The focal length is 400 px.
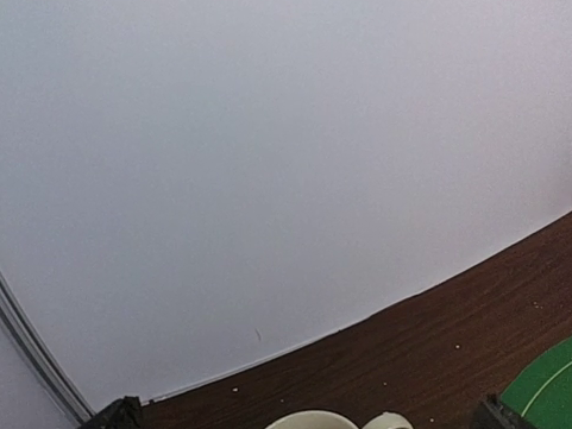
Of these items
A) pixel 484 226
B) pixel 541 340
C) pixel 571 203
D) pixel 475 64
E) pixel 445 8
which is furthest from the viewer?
pixel 571 203

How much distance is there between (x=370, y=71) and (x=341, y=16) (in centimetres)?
8.2

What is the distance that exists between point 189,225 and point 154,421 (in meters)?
0.284

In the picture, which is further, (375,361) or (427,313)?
(427,313)

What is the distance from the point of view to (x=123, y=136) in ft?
1.436

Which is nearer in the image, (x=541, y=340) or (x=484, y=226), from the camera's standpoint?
(x=541, y=340)

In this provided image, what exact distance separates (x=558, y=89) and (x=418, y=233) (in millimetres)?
389

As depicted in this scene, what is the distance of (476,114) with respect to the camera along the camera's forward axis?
552 millimetres

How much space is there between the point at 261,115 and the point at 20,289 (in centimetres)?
39.4

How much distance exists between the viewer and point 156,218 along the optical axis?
0.477 meters

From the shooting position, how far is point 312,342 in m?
0.574

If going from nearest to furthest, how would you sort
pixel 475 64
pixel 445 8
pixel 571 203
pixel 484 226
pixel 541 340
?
1. pixel 541 340
2. pixel 445 8
3. pixel 475 64
4. pixel 484 226
5. pixel 571 203

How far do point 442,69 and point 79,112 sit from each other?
0.483 metres

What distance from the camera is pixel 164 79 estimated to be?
0.431 meters

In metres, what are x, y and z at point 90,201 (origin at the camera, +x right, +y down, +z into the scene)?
(-0.238, -0.017, 0.449)

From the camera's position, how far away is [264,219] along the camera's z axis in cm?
51.4

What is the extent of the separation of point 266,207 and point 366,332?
235 millimetres

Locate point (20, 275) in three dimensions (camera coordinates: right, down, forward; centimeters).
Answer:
(-35.3, 7.8, 44.9)

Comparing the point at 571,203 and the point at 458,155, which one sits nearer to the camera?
the point at 458,155

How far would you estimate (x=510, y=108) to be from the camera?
0.568 metres

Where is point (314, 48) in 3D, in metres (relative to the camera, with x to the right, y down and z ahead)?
(0.034, -0.205, 0.464)

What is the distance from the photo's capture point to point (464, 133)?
1.825 feet

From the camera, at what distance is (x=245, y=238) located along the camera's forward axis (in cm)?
51.5
